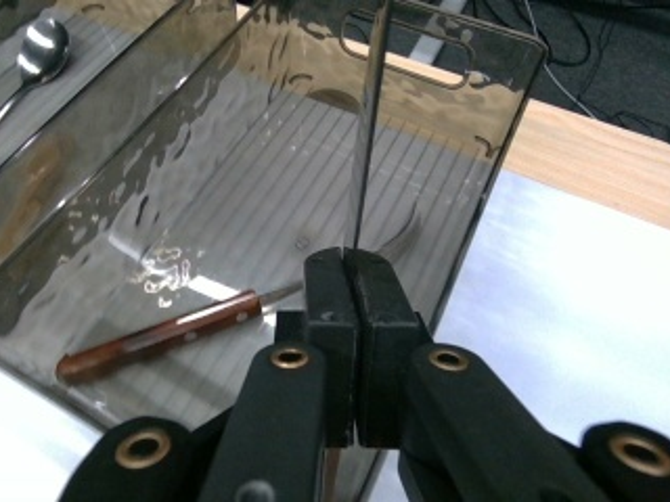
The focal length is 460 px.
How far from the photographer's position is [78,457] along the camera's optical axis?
0.657 ft

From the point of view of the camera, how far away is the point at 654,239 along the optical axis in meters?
0.277

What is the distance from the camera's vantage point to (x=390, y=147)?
0.977 ft

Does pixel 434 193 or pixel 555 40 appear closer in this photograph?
pixel 434 193

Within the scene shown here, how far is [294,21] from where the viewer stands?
28.6 cm

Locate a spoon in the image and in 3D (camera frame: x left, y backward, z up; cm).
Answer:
[47,51], at (20.1, -29.9, 14.0)

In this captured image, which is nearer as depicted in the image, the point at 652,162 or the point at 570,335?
the point at 570,335

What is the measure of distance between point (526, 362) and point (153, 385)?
7.32 inches

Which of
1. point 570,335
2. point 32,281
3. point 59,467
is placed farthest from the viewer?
point 570,335

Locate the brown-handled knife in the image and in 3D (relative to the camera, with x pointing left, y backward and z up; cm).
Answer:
(162,337), at (8.6, -21.9, -4.3)

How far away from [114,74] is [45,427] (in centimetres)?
17.7

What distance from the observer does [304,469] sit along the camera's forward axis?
4.9 cm

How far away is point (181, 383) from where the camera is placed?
0.218 meters

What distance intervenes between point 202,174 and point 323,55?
115mm

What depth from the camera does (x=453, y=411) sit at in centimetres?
6.2

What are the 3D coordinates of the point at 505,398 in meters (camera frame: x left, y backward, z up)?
(-0.023, -0.064, -0.020)

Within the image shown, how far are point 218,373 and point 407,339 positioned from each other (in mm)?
165

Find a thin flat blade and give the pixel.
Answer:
[367,126]

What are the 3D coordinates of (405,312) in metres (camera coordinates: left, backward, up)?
(-0.012, -0.083, -0.011)

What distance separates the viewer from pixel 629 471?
0.055 metres
